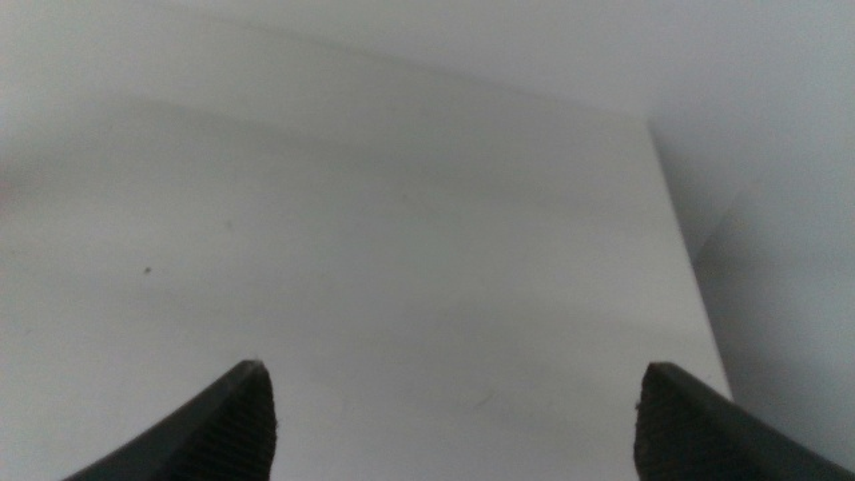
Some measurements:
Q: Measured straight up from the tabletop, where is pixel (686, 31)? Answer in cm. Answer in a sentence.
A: It's 9.9 cm up.
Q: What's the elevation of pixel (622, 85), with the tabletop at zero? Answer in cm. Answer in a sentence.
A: It's 3.5 cm up.
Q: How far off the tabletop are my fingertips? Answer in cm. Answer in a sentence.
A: The tips are 17.3 cm up.
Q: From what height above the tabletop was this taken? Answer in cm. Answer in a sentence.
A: It's 27.2 cm up.
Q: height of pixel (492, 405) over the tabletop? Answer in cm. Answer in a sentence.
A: Its height is 0.0 cm.
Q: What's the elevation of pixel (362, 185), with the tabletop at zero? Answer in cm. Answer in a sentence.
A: It's 0.0 cm up.
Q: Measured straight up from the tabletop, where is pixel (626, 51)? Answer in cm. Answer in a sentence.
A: Its height is 6.8 cm.
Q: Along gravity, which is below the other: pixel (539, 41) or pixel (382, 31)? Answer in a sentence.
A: It's pixel (382, 31).
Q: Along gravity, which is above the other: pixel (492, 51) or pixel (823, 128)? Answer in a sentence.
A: It's pixel (823, 128).
